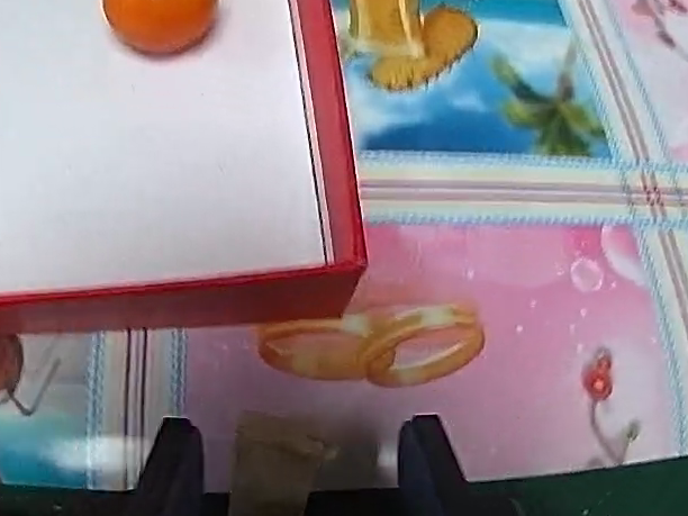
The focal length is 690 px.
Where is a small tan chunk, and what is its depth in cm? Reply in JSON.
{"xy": [275, 492], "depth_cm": 15.2}
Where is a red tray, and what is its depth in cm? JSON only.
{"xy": [335, 121], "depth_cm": 18.0}
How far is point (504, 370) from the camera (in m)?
0.18
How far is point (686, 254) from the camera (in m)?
0.19
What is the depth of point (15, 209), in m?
0.18
